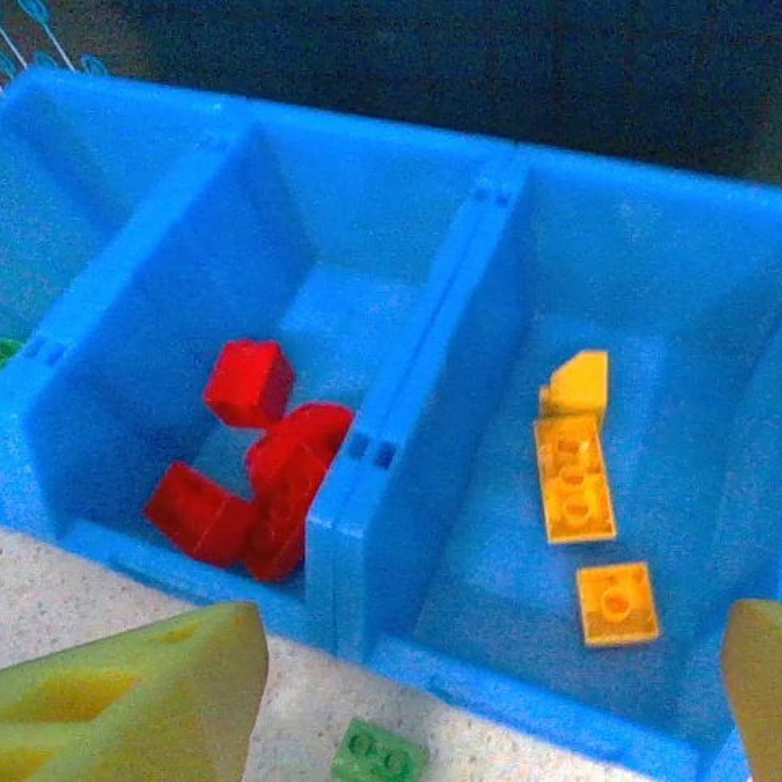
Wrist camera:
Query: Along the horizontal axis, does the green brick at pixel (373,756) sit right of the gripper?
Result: no
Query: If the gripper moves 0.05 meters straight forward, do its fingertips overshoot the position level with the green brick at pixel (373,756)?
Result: no
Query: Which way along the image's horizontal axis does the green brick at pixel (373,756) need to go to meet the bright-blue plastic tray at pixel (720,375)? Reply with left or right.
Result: right
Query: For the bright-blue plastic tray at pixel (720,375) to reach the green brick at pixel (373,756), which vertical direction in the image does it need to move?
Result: down
